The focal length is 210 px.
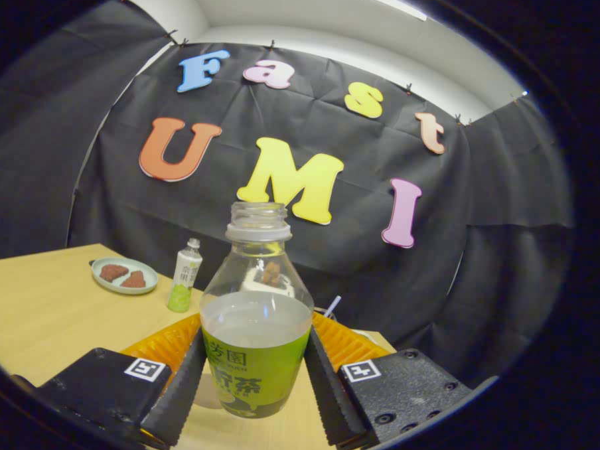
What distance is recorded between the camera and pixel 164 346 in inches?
2.94

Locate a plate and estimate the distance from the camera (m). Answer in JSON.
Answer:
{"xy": [125, 276], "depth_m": 0.475}

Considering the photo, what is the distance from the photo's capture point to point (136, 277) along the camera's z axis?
0.487m

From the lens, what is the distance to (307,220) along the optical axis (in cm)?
75.5

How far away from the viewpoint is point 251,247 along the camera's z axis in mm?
103

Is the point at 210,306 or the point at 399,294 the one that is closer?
the point at 210,306

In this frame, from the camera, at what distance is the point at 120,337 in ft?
0.800

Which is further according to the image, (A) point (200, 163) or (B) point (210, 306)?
(A) point (200, 163)

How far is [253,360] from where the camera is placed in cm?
8.3

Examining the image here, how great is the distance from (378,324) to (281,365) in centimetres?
87.0

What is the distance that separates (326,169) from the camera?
2.553 feet

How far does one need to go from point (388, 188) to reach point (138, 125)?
109.9 cm

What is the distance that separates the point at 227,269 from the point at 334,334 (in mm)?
75

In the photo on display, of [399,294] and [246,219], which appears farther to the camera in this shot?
[399,294]

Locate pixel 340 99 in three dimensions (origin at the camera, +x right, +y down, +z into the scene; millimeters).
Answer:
(219, -646, 803)

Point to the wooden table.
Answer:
[26, 304]

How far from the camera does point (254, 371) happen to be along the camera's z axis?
84mm

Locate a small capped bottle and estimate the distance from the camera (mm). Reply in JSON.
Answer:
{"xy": [184, 277], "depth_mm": 453}

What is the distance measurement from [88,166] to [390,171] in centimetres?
133.5

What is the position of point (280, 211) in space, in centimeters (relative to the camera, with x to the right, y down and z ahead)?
(-1.0, -0.8, 10.8)
